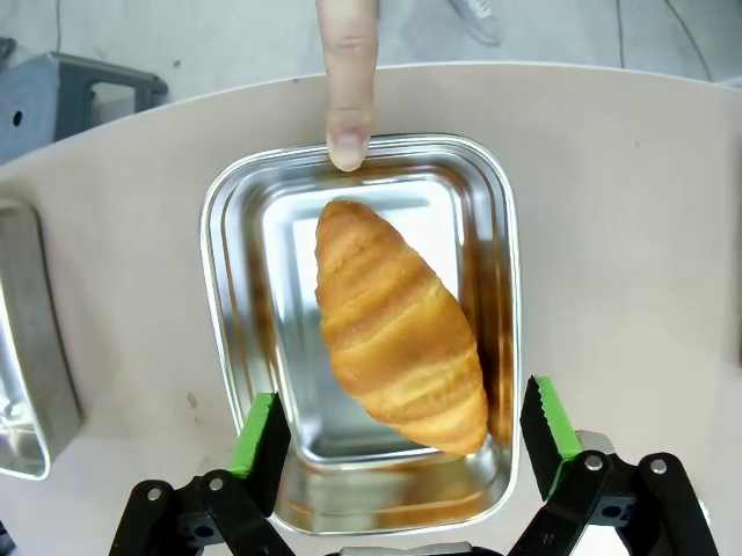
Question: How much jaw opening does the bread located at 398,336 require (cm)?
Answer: 6.3

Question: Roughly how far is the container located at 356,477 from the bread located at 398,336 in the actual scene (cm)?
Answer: 10.2

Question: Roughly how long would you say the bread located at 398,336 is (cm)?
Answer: 12.2

